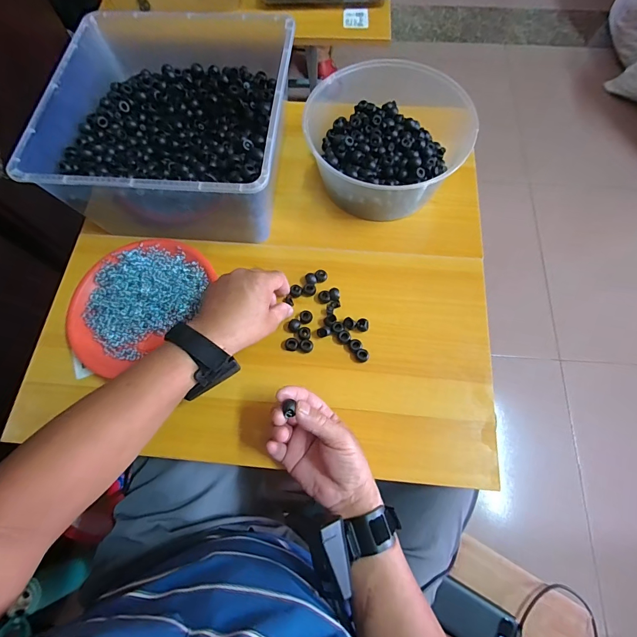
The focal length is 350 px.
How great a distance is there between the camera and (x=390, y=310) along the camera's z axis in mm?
472

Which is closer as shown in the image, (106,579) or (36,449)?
(36,449)

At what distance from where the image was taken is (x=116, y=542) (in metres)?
0.422

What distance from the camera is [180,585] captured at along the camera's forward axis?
0.315 metres

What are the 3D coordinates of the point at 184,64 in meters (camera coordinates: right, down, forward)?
(-0.203, -0.385, 0.534)

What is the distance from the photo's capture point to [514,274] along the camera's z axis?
3.260 feet

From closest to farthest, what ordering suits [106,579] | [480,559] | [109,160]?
[106,579], [109,160], [480,559]

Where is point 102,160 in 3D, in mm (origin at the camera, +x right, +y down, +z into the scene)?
(-285, -208, 464)

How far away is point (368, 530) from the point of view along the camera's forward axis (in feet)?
1.149

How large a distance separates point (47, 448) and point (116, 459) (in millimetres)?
56

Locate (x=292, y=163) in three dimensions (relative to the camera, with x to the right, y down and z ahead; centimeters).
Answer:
(-4.2, -24.9, 56.6)

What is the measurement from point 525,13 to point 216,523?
1.865 m

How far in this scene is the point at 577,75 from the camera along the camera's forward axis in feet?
3.911

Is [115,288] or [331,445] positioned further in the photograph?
[115,288]

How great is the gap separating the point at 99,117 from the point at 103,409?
1.369 feet

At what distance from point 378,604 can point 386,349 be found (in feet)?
0.865

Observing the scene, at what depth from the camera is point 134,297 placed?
0.457 meters

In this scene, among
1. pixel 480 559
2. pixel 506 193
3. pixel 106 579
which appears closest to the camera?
pixel 106 579

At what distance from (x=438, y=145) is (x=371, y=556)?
0.544 metres

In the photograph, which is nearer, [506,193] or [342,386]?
[342,386]

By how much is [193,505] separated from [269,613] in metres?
0.199

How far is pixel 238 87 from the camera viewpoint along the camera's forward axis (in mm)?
522

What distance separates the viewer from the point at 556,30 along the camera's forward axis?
1.284 metres
